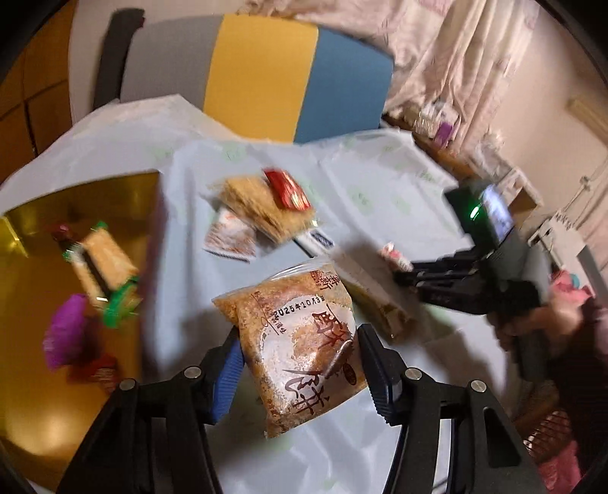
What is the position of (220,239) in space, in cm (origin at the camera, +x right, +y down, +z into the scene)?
(-7.9, -2.4, 21.4)

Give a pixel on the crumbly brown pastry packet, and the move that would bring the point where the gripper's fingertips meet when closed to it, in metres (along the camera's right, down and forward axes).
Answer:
[300,342], offset (-0.001, 0.002, -0.023)

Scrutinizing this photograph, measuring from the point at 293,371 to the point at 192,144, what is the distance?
1.132 feet

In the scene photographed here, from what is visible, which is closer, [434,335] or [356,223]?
[434,335]

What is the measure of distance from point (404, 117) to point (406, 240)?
3.678 ft

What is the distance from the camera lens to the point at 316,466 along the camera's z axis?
0.405 ft

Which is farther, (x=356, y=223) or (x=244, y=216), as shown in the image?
(x=356, y=223)

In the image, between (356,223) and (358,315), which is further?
(356,223)

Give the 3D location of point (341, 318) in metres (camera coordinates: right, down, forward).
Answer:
(0.020, 0.028, 0.118)

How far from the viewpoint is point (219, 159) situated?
312mm

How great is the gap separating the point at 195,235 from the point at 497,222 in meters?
0.27

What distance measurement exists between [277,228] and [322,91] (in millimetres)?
839

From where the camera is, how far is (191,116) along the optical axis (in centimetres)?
56.7

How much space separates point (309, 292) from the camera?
0.407ft

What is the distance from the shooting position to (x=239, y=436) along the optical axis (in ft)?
0.41

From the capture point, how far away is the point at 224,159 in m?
0.32

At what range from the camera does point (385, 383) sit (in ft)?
0.24

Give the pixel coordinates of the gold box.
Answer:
(46, 380)

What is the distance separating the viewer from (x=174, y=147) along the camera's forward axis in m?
0.31
